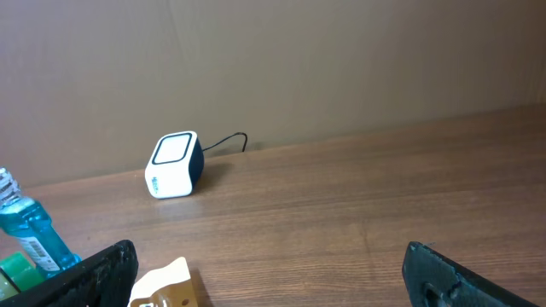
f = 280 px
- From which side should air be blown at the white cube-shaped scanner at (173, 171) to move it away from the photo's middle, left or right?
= right
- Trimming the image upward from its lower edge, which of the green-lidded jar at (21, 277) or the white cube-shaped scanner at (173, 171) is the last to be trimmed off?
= the white cube-shaped scanner
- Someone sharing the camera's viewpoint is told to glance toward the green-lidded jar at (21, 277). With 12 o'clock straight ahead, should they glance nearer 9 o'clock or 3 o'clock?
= 9 o'clock
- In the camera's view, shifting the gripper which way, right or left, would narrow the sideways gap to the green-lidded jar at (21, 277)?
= left
